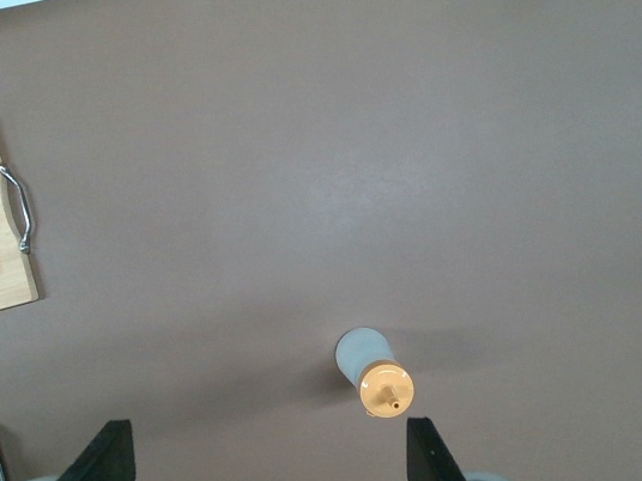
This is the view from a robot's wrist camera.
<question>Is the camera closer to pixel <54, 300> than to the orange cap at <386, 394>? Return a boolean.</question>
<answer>False</answer>
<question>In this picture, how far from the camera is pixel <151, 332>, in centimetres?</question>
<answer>Roughly 59.1 cm from the viewpoint.</answer>
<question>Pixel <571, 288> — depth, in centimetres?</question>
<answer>About 62.2 cm from the camera.</answer>
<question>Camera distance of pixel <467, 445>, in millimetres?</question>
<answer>Approximately 612 mm.</answer>
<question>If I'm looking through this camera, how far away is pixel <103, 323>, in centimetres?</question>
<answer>58.8 cm, roughly.</answer>
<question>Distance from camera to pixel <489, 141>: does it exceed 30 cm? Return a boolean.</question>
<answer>True</answer>
